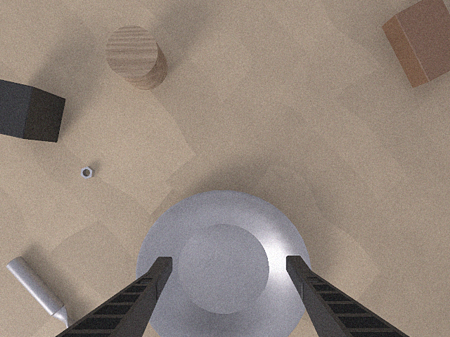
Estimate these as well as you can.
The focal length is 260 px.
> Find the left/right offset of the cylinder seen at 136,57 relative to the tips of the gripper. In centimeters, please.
6.9cm to the left, roughly.
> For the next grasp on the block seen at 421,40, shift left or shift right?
Hmm, right.
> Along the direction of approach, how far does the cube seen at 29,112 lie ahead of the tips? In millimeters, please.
32mm more.
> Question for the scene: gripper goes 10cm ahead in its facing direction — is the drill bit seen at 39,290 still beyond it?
No
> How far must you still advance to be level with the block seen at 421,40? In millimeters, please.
49mm forward.
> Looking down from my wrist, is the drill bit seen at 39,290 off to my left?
Yes
